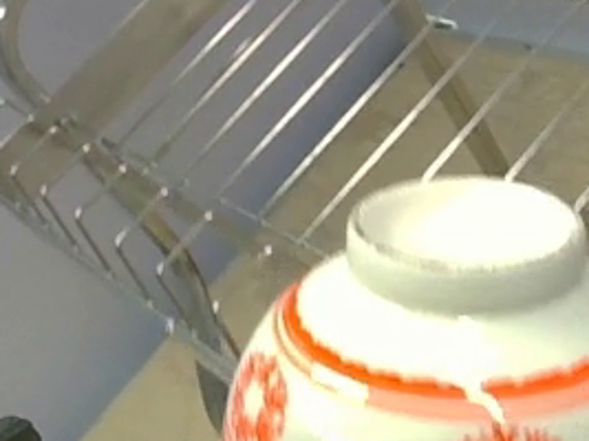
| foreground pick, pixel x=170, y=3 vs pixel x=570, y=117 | Pixel x=170, y=3 |
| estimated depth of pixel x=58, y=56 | 80.8 centimetres |
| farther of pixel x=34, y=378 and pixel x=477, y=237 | Pixel x=34, y=378 |
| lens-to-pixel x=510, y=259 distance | 18.3 centimetres |
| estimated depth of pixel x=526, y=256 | 18.3 centimetres |
